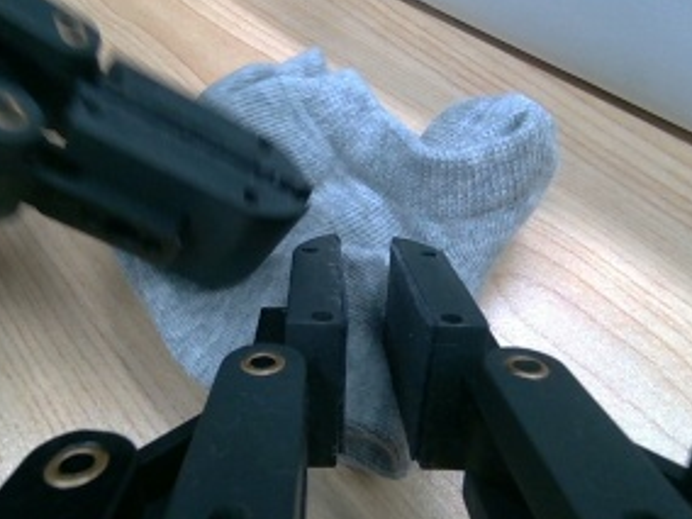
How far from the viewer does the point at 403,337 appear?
0.267 ft

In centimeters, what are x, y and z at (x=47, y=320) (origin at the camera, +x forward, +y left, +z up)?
(12.1, 7.0, -1.4)

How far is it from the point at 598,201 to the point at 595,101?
3.9 cm

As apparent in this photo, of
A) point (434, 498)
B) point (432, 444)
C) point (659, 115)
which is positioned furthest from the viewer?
point (659, 115)

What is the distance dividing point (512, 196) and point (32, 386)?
109mm

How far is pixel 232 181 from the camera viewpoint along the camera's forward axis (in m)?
0.083

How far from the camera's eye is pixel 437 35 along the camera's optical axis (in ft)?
0.589

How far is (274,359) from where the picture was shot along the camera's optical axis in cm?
6.4

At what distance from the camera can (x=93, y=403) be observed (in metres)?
0.110

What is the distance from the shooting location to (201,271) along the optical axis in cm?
9.2

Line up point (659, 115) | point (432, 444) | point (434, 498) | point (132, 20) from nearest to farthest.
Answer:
1. point (432, 444)
2. point (434, 498)
3. point (659, 115)
4. point (132, 20)

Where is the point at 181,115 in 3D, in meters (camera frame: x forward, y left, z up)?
(0.087, 0.028, 0.024)

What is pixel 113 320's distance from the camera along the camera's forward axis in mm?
121

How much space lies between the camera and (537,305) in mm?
123

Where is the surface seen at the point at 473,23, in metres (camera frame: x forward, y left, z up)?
(0.175, -0.041, 0.077)

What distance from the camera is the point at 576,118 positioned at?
0.157 metres

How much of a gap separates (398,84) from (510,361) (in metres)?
0.121

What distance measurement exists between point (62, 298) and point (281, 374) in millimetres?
88

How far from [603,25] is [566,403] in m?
0.126

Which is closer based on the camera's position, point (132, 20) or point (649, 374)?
point (649, 374)

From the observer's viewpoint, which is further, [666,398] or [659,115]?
[659,115]
